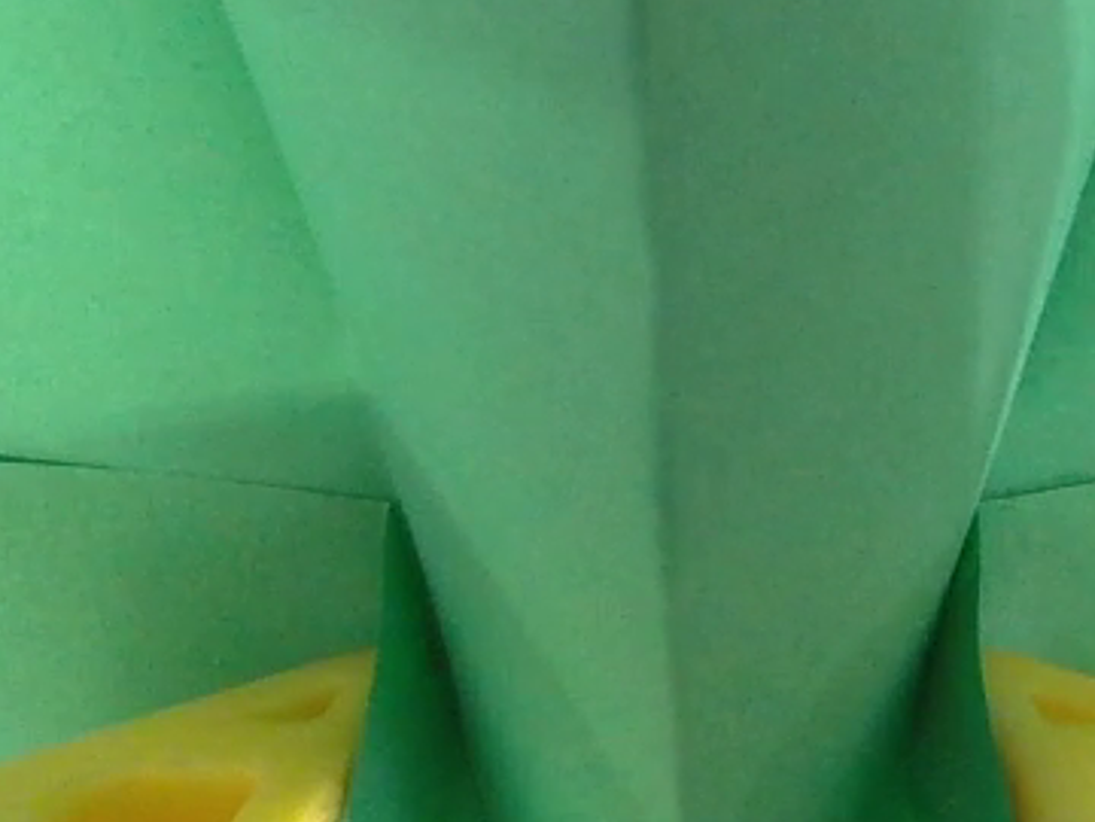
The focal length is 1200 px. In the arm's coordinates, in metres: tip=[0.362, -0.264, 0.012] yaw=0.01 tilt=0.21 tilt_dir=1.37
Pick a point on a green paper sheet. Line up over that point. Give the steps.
Green paper sheet: pixel (13, 232)
Going straight down, the gripper lands at: (683, 703)
Offset right in the picture ≈ -0.041 m
Offset up in the picture ≈ 0.040 m
Picture right, in the arm's axes = (cos(yaw), sin(yaw)) = (cos(0.01), sin(0.01)) = (1.000, 0.010)
Picture up, in the arm's axes = (-sin(yaw), cos(yaw)) = (-0.010, 1.000)
Move = offset right × picture right + offset up × picture up = -0.041 × (1.000, 0.010) + 0.040 × (-0.010, 1.000) = (-0.041, 0.040) m
Target = tip + move = (0.362, -0.264) + (-0.041, 0.040) = (0.321, -0.224) m
Length of the move = √((-0.041)² + 0.040²) = 0.057 m
Lined up before moving (within 0.02 m)? 0.057 ≥ 0.02, so no
